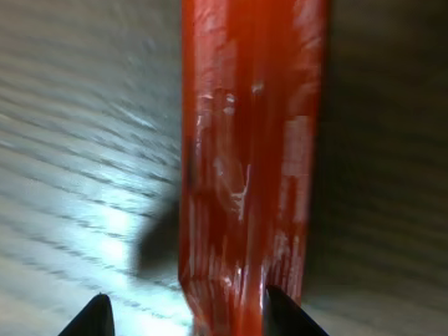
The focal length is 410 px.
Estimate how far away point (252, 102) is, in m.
0.09
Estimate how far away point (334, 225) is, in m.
0.09
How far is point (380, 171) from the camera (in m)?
0.09
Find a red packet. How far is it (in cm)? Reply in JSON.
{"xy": [254, 1], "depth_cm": 8.1}
